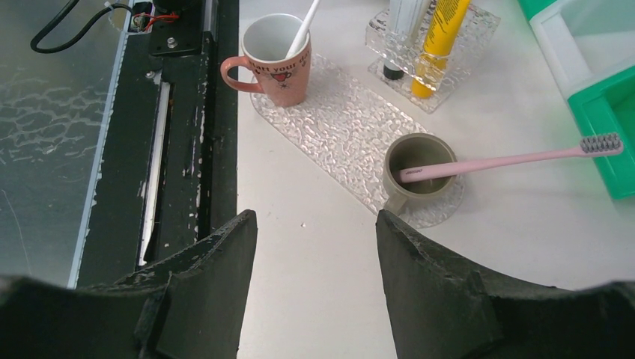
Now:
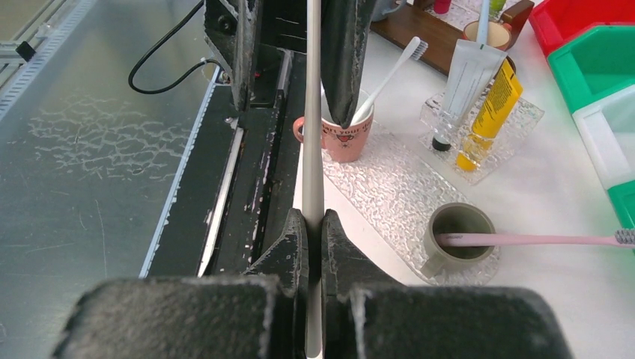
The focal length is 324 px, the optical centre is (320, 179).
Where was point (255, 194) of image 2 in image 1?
[193, 156]
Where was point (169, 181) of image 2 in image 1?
[90, 155]
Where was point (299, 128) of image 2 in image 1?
[229, 71]
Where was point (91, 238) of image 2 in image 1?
[5, 235]
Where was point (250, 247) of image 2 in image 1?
[195, 215]
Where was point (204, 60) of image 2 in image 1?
[109, 5]
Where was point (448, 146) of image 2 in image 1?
[401, 73]
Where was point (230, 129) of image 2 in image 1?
[153, 86]
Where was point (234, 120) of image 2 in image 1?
[157, 73]
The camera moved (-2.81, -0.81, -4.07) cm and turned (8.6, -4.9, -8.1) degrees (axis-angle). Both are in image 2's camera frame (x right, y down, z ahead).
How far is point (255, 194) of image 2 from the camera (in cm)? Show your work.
Match in image 1: (193, 156)
Lens distortion: small
Without the rotation = (193, 156) rotated by (-8.6, 4.9, 8.1) degrees = (225, 189)
Shift in x = 225 - 255 = -30 px
Pixels from centre = 225 - 320 = -95 px
Depth = (focal length · move right - pixels from centre · move ahead) / shift = (324 · (-2.81) - (-95) · (-4.07)) / (-30) = (-910.44 - 386.65) / (-30) = -1297.09 / (-30) = 43.2 cm
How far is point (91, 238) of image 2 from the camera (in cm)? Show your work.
Match in image 1: (5, 235)
Lens distortion: small
Without the rotation = (5, 235) rotated by (-8.6, 4.9, 8.1) degrees = (40, 239)
Shift in x = 40 - 91 = -51 px
Pixels from centre = 40 - 320 = -280 px
Depth = (focal length · move right - pixels from centre · move ahead) / shift = (324 · (-2.81) - (-280) · (-4.07)) / (-51) = (-910.44 - 1139.6) / (-51) = -2050.04 / (-51) = 40.2 cm
